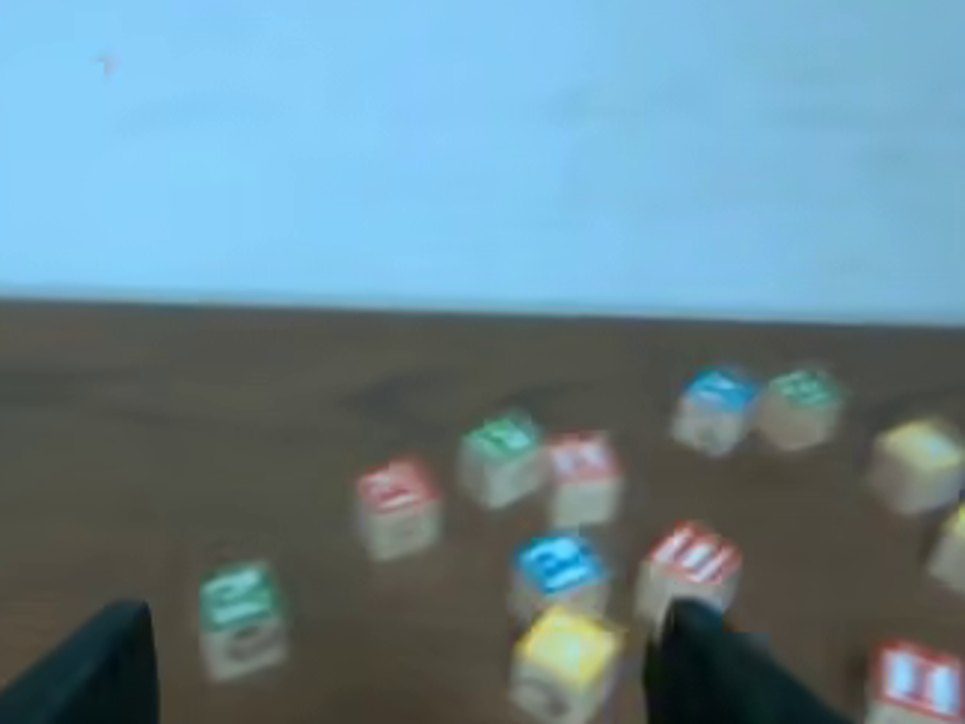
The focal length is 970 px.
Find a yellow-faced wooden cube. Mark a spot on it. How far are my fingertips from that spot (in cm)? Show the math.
Where the fingertips would meet: at (386, 653), depth ≈ 9.5 cm
Yellow-faced wooden cube: at (918, 470), depth ≈ 47.0 cm
Forward = object depth - fingertip depth = 47.0 - 9.5 = 37.5 cm
Right of the fingertips ≈ 25.7 cm
Down from the fingertips ≈ 4.4 cm
Total distance = √(forward² + right² + down²) = √(37.5² + 25.7² + 4.4²) = 45.7 cm
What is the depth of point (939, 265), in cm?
61.6
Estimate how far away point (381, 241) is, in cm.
63.2
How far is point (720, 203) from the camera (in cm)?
60.3
